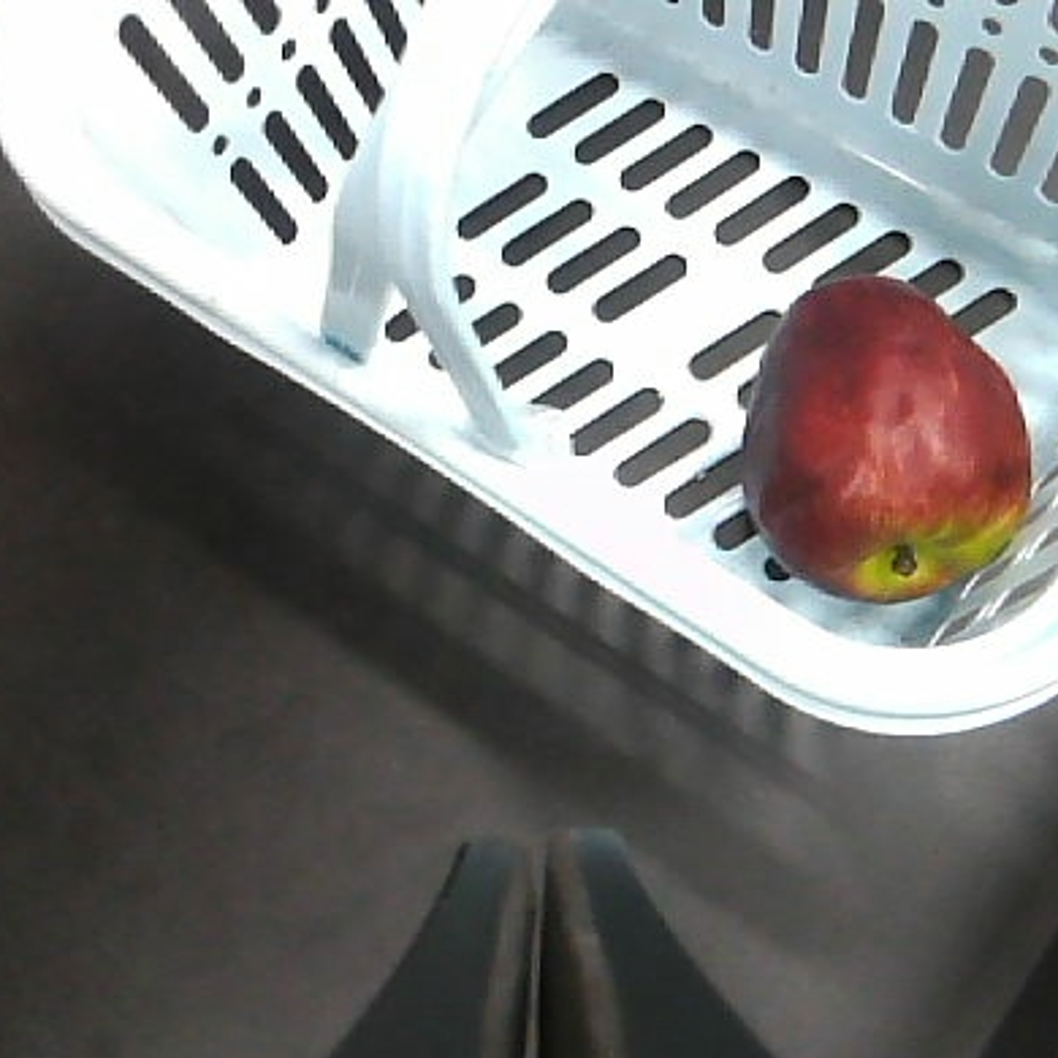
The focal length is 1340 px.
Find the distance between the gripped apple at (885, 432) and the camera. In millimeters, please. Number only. 320
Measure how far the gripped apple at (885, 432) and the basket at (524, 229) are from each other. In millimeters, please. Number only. 158
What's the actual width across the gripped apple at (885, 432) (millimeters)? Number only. 68
